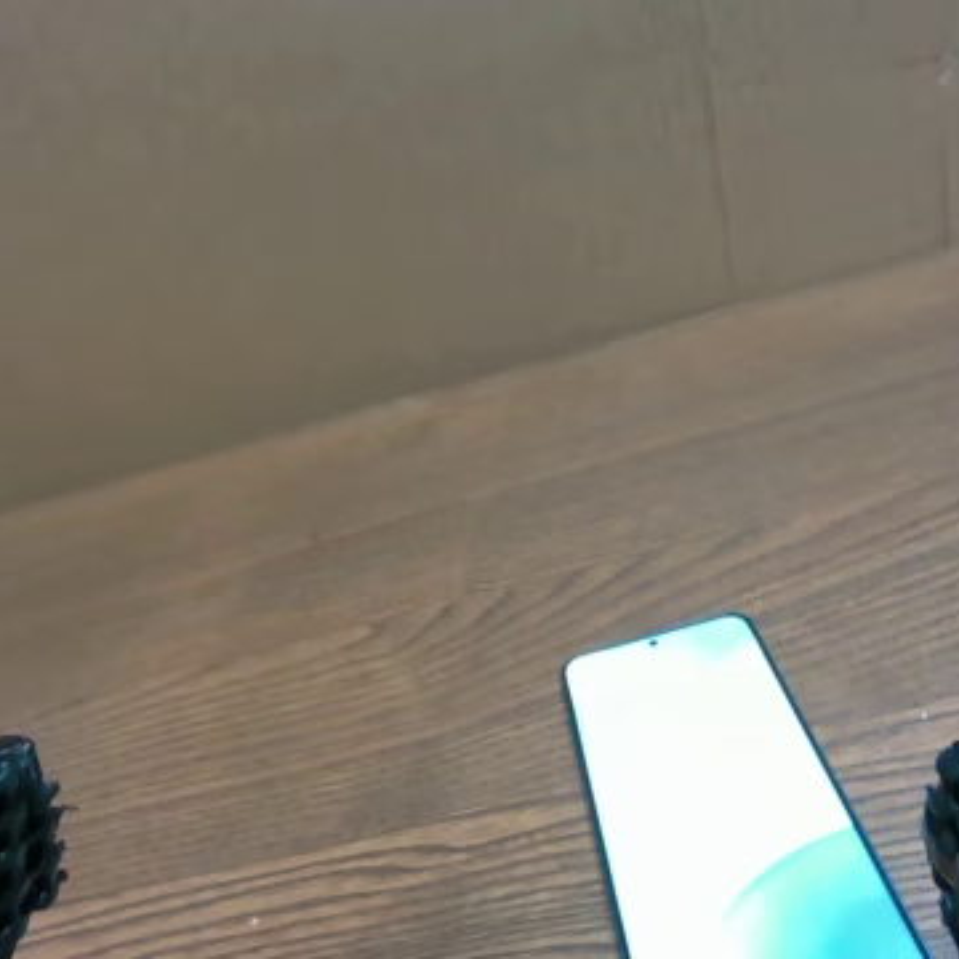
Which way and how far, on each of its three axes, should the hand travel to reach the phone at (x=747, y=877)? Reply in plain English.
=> To get to the phone: 82 mm right, 142 mm down and 104 mm forward.
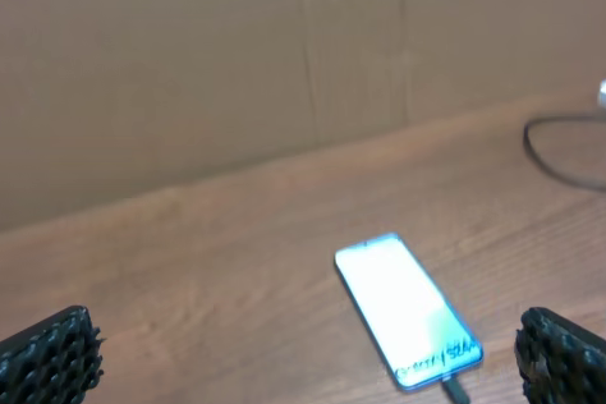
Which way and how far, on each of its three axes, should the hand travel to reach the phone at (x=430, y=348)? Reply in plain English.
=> To get to the phone: 111 mm right, 200 mm down and 177 mm forward.
